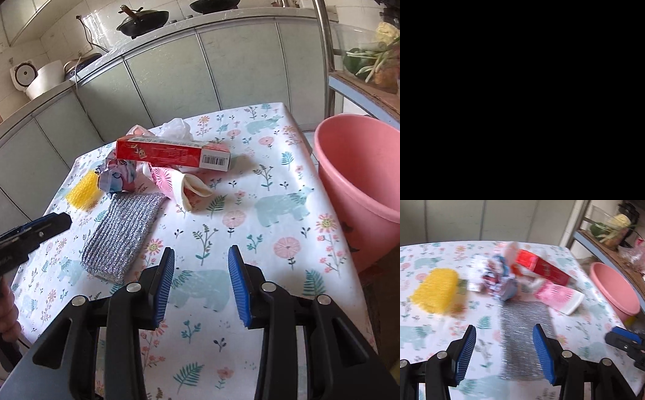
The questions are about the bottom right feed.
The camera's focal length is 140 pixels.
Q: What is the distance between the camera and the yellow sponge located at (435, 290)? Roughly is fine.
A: 17 centimetres
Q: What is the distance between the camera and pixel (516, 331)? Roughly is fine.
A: 20 centimetres
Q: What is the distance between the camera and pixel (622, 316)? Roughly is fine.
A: 33 centimetres
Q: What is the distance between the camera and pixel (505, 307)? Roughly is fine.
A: 22 centimetres
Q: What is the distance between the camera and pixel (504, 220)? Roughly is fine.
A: 90 centimetres
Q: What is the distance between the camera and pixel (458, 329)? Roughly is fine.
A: 17 centimetres
